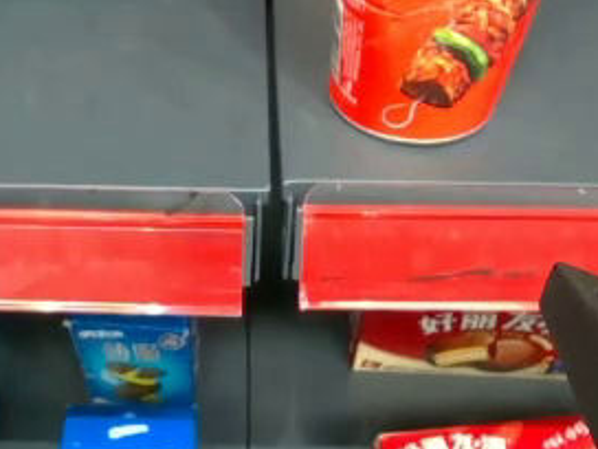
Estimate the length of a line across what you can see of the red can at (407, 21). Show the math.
Real size ≈ 6.2 cm
Edges: (338, 17), (527, 29)
Size in the image = √((527 - 338)² + (29 - 17)²) = 189 px
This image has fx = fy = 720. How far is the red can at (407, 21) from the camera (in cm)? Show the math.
Distance = focal length × real size / size in the image = 720 × 6.2 / 189 = 23.6 cm
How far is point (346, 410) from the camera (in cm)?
62.9
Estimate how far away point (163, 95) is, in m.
0.29
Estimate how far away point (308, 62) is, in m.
0.29
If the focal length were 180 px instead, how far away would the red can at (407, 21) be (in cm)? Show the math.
Distance = focal length × real size / size in the image = 180 × 6.2 / 189 = 5.9 cm
